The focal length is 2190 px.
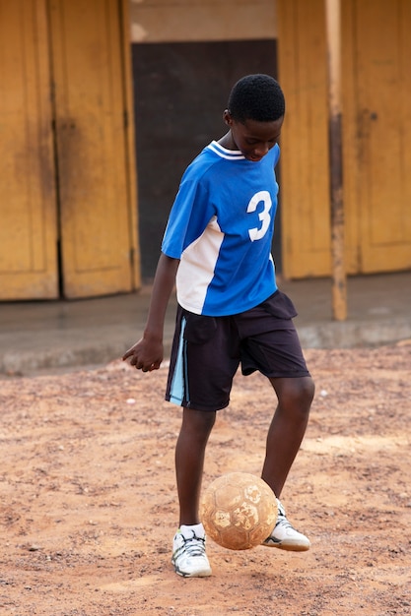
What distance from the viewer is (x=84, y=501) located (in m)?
9.77

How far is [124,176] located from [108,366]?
4891 mm

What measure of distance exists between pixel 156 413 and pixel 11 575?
14.7 ft

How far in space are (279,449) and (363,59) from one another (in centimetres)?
1291

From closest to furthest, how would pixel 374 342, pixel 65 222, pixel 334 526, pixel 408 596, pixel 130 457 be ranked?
pixel 408 596 → pixel 334 526 → pixel 130 457 → pixel 374 342 → pixel 65 222

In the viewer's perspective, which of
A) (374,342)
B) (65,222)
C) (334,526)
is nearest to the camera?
(334,526)

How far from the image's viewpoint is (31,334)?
16516 millimetres

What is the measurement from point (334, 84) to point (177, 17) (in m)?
3.48

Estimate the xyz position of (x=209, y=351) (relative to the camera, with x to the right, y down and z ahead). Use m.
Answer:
(0.01, 0.16, 7.84)

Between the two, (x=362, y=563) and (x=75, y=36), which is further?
(x=75, y=36)

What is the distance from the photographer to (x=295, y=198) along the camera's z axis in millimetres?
20547

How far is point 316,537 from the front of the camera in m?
8.80

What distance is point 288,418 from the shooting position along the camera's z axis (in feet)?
26.1

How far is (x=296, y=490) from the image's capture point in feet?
32.6

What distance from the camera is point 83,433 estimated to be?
465 inches

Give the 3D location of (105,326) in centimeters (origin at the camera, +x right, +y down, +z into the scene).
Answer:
(-76, 14, 1680)

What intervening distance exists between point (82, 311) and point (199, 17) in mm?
2931

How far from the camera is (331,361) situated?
15.1 metres

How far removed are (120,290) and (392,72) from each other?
3.43 metres

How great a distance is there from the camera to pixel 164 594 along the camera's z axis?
24.9 feet

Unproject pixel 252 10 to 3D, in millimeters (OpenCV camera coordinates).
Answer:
(423, -2663, 19562)

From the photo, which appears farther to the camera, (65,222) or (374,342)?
(65,222)

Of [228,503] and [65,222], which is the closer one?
[228,503]
